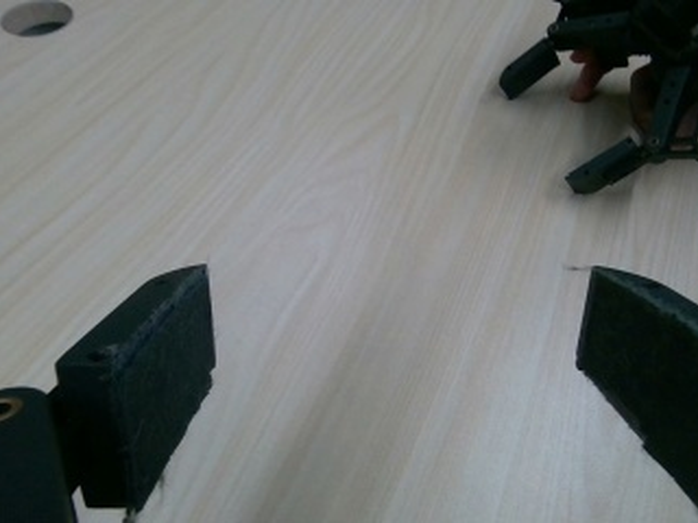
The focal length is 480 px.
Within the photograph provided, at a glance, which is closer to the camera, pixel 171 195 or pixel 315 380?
pixel 315 380

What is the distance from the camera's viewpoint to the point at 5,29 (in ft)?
1.151

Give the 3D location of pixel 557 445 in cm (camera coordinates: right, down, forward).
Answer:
(9.3, 8.2, 20.9)

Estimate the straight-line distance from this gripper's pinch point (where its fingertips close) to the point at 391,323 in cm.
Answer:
12.6

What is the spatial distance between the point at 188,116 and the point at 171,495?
22.5cm

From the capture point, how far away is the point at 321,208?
0.898 feet

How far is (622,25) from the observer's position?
0.280m

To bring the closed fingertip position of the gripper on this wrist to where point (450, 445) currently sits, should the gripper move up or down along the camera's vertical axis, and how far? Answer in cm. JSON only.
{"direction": "down", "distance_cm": 7.3}

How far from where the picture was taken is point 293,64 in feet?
1.133

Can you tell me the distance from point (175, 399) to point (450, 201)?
229 mm

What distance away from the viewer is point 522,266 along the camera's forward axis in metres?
0.260

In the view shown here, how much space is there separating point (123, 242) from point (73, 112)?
11.6 centimetres

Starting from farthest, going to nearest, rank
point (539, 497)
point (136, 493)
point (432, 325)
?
point (432, 325) → point (539, 497) → point (136, 493)

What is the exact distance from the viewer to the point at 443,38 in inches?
14.79

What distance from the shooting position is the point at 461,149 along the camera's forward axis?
0.308 m

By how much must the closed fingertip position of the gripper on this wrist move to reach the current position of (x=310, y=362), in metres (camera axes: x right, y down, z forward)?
(-0.029, 0.040, 0.110)

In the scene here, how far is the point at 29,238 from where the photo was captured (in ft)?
0.823

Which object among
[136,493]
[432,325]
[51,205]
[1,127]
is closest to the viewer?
[136,493]

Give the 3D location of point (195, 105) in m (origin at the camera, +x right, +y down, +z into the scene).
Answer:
(-0.102, -0.103, 0.315)

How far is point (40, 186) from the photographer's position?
10.65 inches

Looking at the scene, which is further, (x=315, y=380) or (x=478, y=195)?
(x=478, y=195)

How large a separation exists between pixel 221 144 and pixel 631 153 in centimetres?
24.0

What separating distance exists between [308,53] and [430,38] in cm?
10.0

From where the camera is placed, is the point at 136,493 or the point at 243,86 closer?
the point at 136,493

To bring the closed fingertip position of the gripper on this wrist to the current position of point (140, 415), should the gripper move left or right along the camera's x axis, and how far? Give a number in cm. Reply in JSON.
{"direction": "left", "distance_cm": 4.2}

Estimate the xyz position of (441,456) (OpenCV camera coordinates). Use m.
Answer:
(0.040, 0.085, 0.204)

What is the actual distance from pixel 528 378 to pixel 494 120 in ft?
0.603
